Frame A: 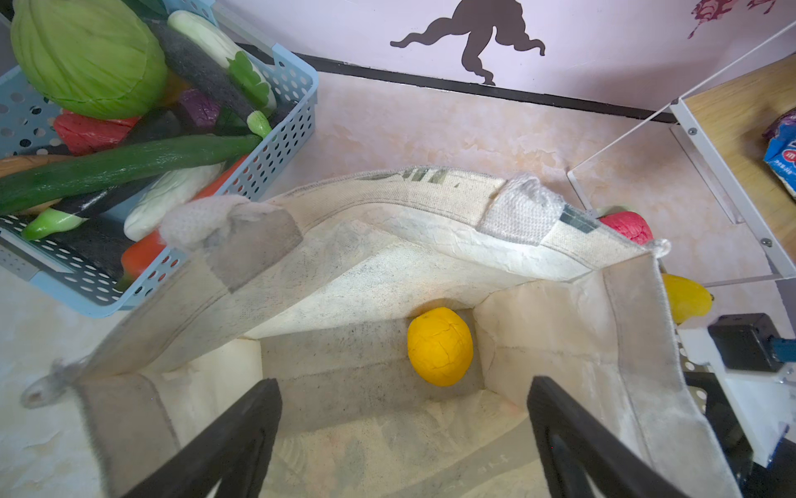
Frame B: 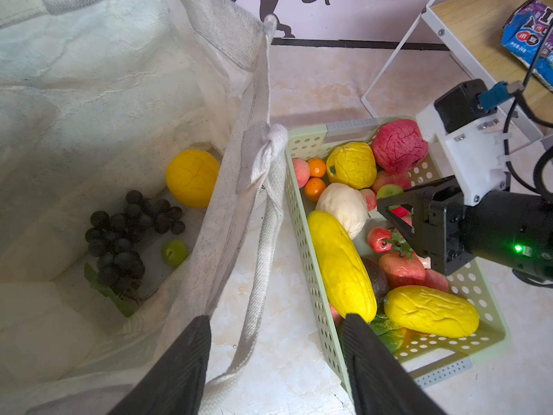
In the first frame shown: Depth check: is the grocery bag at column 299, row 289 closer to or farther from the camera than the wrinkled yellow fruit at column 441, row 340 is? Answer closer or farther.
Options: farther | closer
closer
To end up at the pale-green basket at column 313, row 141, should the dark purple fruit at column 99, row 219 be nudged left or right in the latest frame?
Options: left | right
right
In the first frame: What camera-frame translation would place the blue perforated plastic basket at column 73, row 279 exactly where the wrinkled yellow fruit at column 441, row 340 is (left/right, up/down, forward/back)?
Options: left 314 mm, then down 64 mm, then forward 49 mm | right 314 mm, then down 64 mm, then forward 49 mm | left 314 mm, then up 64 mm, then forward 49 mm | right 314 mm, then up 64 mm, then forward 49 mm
right 314 mm, then down 64 mm, then forward 49 mm
